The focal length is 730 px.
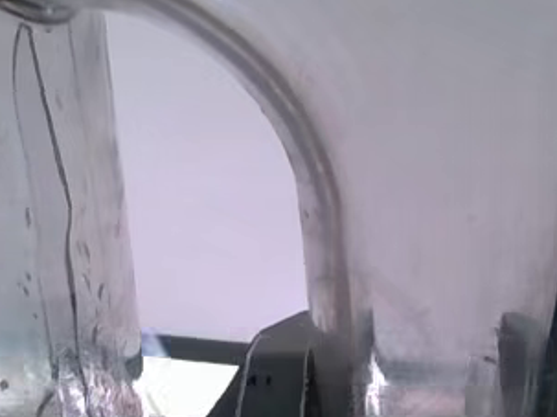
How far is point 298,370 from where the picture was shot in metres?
0.07

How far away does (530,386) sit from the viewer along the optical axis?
6.9cm

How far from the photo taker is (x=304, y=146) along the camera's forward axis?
0.07 meters

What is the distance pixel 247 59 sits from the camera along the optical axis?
0.07 m

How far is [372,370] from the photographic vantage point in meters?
0.07

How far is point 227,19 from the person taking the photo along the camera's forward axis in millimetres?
72
